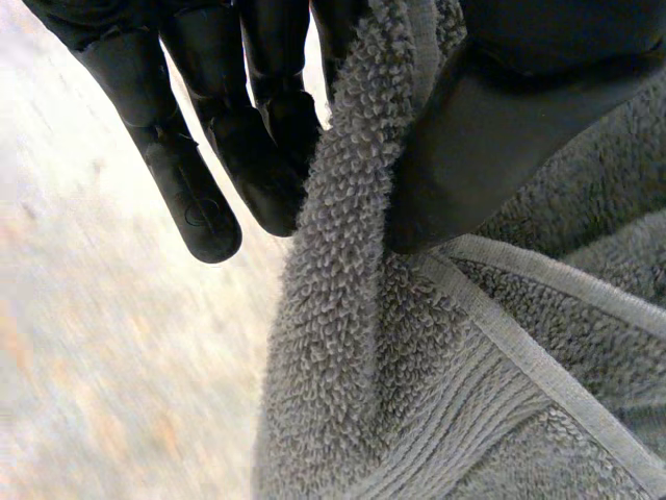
Prompt: How far do you reckon the point at <102, 267> is from the point at <114, 372>?
(A) 13.6 cm (B) 26.3 cm
Response: A

Prompt: Give me the range from the camera to the point at <94, 121>.
(A) 39.6 cm (B) 58.5 cm
Response: B

Prompt: What's the spatial distance between the point at <94, 121> and the point at <188, 289>?
(A) 28.5 cm (B) 80.1 cm (C) 17.0 cm (D) 47.8 cm
Response: A

Prompt: Under 100 cm from the camera, the point at <188, 289>?
(A) No (B) Yes
Response: B

